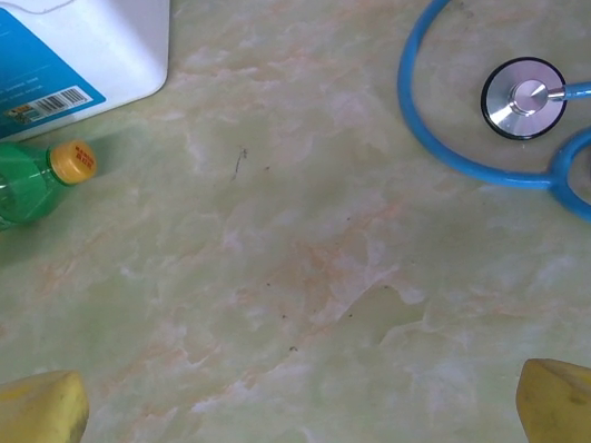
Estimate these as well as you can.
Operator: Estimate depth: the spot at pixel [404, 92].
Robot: About 28.1 centimetres
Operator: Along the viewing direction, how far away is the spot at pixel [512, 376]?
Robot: About 20.7 centimetres
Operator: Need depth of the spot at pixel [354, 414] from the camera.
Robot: About 22.1 centimetres
